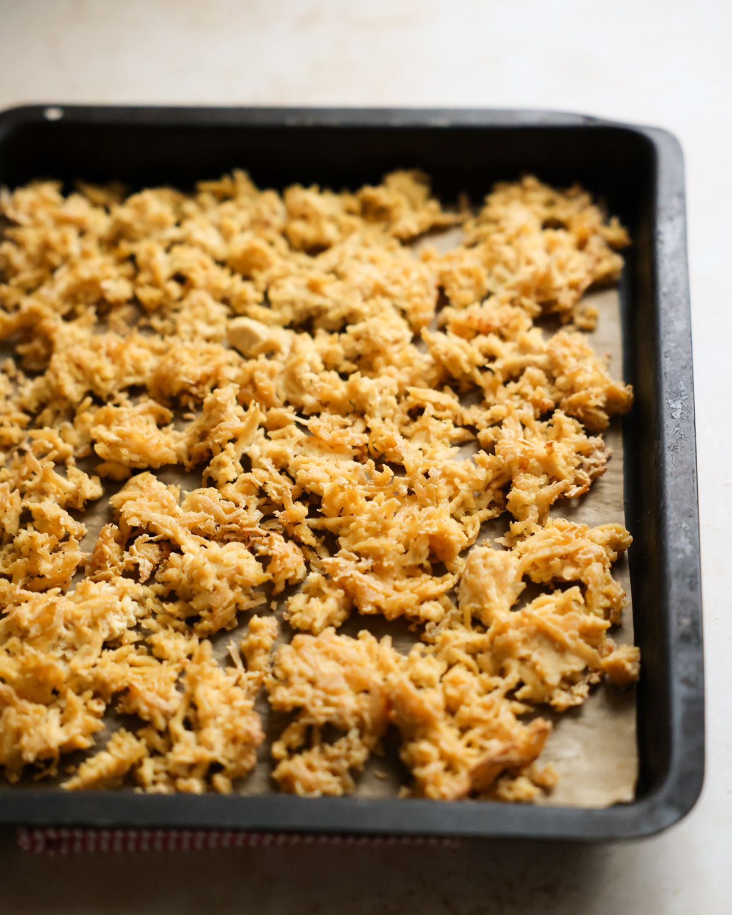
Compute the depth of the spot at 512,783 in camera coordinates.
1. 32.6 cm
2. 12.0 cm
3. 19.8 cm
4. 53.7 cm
4.
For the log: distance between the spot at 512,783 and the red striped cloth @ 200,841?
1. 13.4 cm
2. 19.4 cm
1.
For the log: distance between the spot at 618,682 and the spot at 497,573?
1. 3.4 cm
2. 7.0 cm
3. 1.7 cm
2.
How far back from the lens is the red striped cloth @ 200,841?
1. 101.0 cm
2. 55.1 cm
2.
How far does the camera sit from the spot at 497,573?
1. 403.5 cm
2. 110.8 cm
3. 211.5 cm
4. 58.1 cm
4.
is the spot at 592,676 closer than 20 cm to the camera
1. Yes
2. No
2.
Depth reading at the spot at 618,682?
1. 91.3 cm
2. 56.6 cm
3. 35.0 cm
2.
